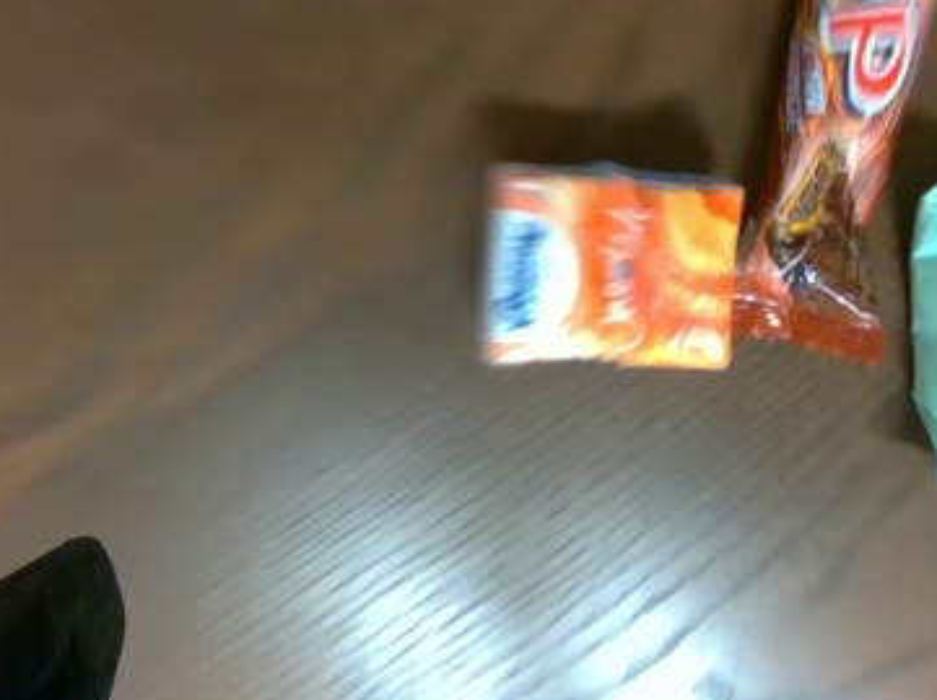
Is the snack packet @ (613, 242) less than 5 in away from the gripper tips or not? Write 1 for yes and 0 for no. 0
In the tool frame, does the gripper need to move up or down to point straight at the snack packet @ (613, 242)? down
